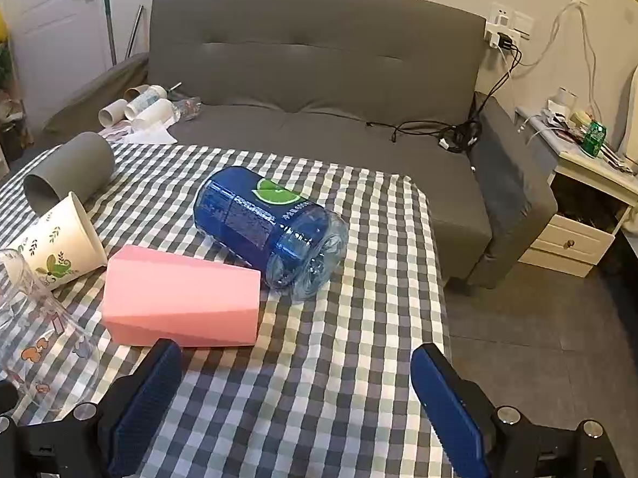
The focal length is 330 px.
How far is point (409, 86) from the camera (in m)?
0.91
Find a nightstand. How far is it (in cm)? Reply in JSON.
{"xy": [570, 243], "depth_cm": 90.0}
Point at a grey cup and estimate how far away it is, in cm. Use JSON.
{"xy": [79, 167], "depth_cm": 28.8}
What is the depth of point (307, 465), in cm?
16.6
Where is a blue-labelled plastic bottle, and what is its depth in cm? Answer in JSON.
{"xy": [278, 230], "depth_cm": 21.6}
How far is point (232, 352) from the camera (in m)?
0.22
